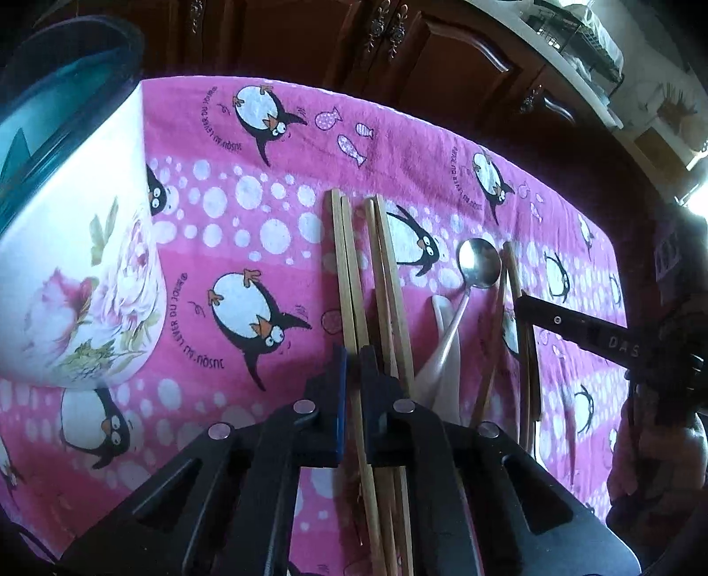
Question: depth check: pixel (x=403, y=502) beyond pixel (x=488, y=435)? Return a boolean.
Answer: true

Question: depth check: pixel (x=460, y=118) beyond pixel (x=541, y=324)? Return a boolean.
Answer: true

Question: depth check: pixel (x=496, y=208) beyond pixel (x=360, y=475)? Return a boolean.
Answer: true

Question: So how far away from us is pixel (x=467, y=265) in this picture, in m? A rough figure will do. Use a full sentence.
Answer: The depth of pixel (x=467, y=265) is 0.19 meters.

